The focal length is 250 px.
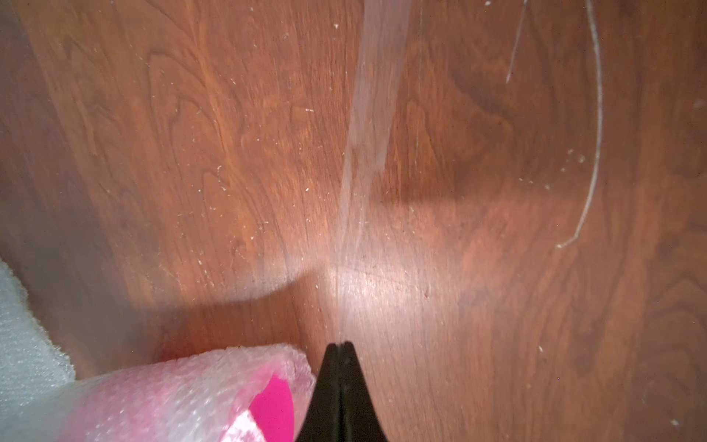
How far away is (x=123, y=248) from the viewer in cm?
20.8

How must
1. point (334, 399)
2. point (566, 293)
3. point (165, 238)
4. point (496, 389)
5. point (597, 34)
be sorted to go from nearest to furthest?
1. point (334, 399)
2. point (597, 34)
3. point (566, 293)
4. point (496, 389)
5. point (165, 238)

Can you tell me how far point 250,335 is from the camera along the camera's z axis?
195mm

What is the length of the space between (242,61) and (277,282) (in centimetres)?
12.9

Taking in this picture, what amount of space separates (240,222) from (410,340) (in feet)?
0.438

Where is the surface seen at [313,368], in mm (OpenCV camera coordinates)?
(-21, 107, 187)

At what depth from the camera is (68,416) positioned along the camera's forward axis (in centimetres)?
18.5

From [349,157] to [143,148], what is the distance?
148mm

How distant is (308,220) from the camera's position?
0.507 ft

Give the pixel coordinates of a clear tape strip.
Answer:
(373, 95)

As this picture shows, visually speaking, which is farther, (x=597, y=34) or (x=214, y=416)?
(x=214, y=416)

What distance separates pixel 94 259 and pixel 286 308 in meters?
0.188

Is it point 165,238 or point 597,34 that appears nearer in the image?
point 597,34

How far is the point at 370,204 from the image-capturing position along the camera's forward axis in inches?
5.58

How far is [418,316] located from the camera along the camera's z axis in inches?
6.01

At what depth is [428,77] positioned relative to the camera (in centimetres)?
11.8

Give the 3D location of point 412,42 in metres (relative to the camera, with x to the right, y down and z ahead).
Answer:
(0.033, -0.076, 0.116)

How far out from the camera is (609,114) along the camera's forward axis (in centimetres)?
10.5
